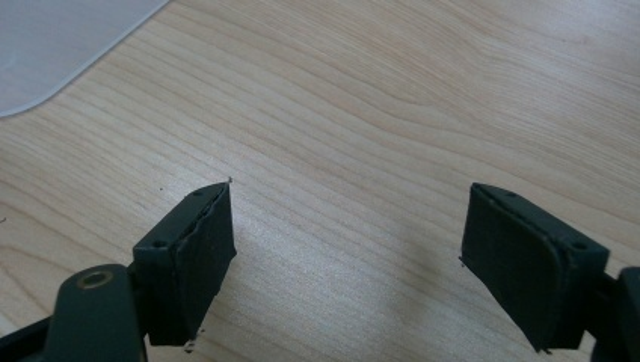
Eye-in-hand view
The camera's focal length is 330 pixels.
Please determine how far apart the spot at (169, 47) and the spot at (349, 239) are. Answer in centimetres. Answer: 11.0
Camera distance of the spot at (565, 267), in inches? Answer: 2.5
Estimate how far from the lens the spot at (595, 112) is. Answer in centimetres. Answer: 15.4
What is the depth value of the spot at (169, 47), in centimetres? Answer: 14.0
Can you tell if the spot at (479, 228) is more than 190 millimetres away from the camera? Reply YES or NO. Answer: NO
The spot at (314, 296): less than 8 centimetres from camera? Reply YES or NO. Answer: NO
